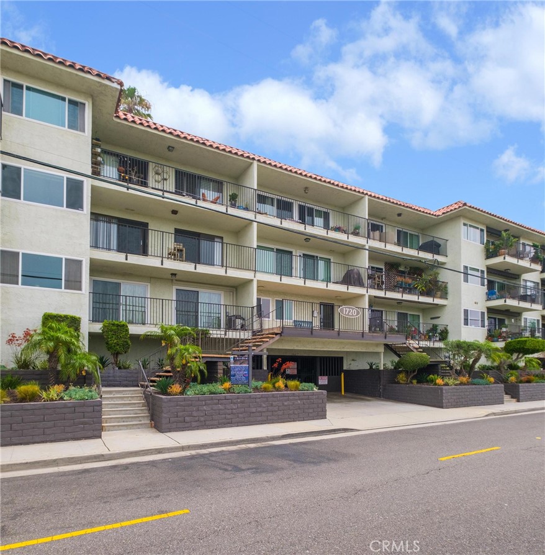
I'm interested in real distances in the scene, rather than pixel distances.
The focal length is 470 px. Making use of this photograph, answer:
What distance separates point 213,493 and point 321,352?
19.5m

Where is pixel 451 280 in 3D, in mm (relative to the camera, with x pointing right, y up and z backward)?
(11363, -217, -29656)

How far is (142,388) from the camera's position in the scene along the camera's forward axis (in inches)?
600

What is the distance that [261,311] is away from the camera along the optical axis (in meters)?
20.1

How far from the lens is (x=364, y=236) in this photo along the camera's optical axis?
25.6m

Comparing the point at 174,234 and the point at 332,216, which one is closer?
the point at 174,234

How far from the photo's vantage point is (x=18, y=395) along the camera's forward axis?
11000 millimetres

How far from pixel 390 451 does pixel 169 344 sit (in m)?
6.97

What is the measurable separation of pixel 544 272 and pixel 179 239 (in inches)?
1172

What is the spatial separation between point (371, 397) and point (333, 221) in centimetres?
976

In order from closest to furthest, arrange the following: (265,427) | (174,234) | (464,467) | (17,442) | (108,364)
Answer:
(464,467), (17,442), (265,427), (108,364), (174,234)

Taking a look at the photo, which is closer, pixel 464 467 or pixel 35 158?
pixel 464 467

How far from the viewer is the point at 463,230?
3006cm

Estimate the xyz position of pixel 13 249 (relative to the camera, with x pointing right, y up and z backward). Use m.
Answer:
(-8.13, 0.87, -14.70)

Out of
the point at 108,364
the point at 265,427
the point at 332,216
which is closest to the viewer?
the point at 265,427

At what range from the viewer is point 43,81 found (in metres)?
16.0

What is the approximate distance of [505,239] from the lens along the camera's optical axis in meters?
31.1

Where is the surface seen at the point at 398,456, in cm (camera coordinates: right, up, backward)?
(257, -365, -952)

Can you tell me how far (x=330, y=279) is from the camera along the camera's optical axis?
84.9 ft

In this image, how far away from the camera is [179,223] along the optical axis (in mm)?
21312

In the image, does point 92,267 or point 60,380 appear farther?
point 92,267

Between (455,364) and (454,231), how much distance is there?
10.9 metres

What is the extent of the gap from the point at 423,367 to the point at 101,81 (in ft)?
60.9
